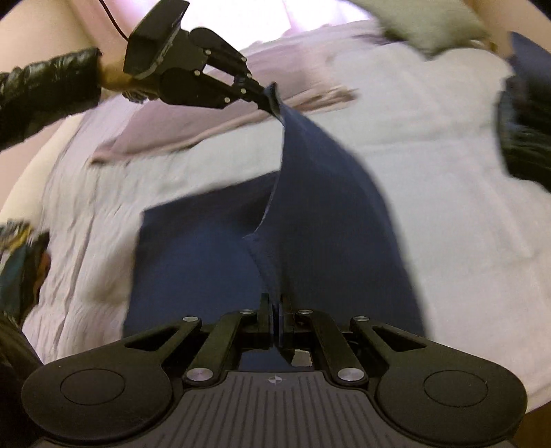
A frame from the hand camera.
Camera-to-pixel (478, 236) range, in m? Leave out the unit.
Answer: 0.26
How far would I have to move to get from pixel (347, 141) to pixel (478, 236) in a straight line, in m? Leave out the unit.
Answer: 0.28
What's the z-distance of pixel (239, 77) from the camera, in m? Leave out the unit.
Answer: 0.25
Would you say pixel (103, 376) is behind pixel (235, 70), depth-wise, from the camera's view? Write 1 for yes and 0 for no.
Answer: 0
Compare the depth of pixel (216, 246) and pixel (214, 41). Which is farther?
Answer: pixel (216, 246)
